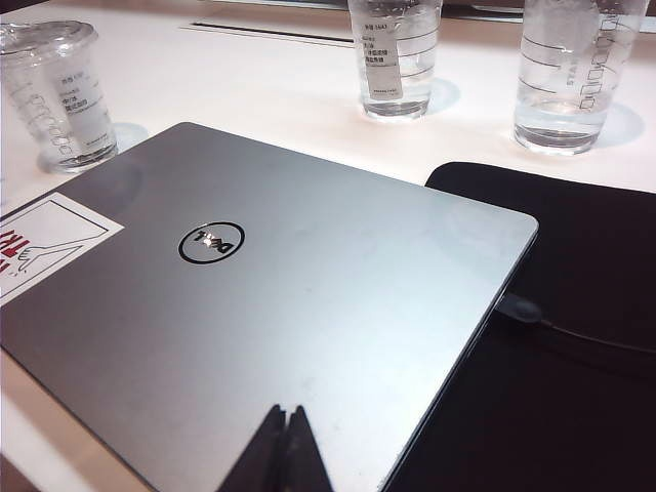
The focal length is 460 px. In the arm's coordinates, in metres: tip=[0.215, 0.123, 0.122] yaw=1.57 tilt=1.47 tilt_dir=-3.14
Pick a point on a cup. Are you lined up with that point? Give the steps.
Cup: at (51, 84)
Going straight down, the gripper lands: below the picture
Error right in the picture ≈ -0.215 m
Error up in the picture ≈ 0.302 m
Picture right, in the arm's axes = (cos(yaw), sin(yaw)) = (cos(1.57), sin(1.57)) = (0.001, 1.000)
Picture up, in the arm's axes = (-sin(yaw), cos(yaw)) = (-1.000, 0.001)
Move = error right × picture right + error up × picture up = -0.215 × (0.001, 1.000) + 0.302 × (-1.000, 0.001) = (-0.302, -0.215) m
New position = tip + move = (0.215, 0.123) + (-0.302, -0.215) = (-0.087, -0.092) m
Distance to move = √((-0.302)² + (-0.215)²) = 0.371 m
Lined up (within 0.02 m)? 0.371 ≥ 0.02, so no
